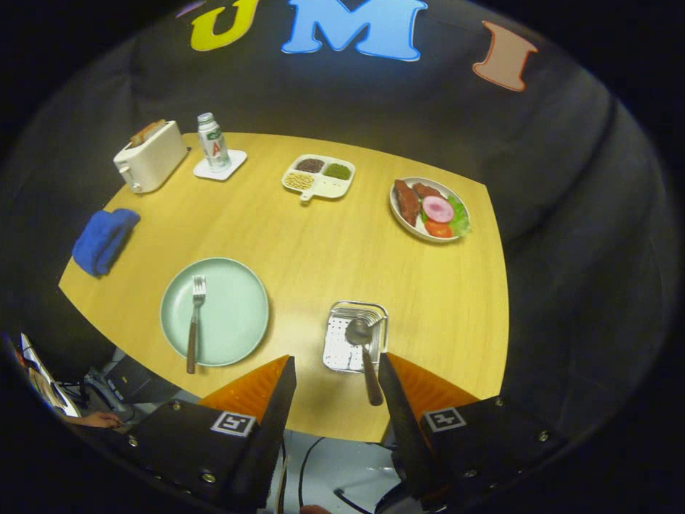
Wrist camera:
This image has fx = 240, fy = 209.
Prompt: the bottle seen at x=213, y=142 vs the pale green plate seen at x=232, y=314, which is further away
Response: the bottle

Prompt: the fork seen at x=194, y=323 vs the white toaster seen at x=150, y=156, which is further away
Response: the white toaster

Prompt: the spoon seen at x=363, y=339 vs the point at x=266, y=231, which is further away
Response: the point at x=266, y=231

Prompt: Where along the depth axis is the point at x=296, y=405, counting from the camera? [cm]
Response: roughly 29.1 centimetres

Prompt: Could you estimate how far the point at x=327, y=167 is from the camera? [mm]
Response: roughly 574 millimetres

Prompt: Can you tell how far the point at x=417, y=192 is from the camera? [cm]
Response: roughly 55.8 centimetres

